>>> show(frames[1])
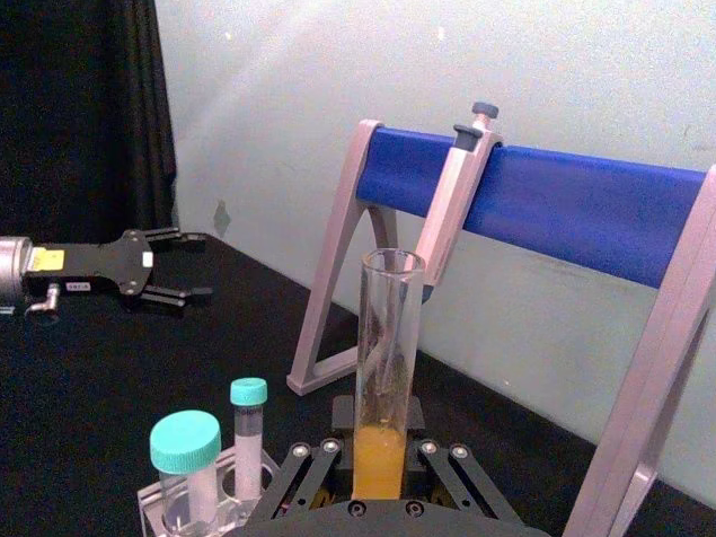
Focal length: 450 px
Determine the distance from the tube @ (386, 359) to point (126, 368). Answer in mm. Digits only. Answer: 445
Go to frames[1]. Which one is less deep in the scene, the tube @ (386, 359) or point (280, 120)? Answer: tube @ (386, 359)
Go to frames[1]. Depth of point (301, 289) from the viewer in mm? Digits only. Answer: 702
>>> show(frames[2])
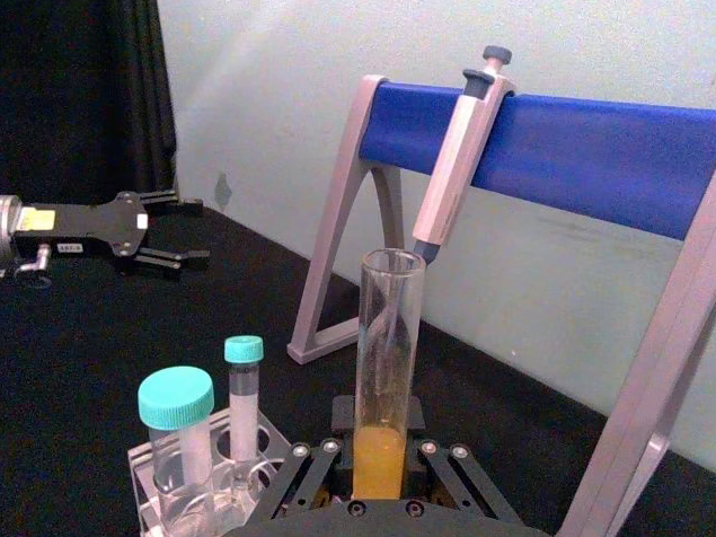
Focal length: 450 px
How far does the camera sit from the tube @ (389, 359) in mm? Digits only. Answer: 118
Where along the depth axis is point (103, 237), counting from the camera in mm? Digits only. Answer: 365
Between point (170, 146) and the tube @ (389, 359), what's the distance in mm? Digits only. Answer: 968
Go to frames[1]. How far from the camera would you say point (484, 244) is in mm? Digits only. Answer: 470
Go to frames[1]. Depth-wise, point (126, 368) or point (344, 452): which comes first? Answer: point (344, 452)
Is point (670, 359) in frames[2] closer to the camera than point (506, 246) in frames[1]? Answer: Yep
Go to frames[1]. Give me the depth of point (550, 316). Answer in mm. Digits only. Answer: 433
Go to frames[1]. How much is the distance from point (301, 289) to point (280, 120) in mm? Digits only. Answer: 263
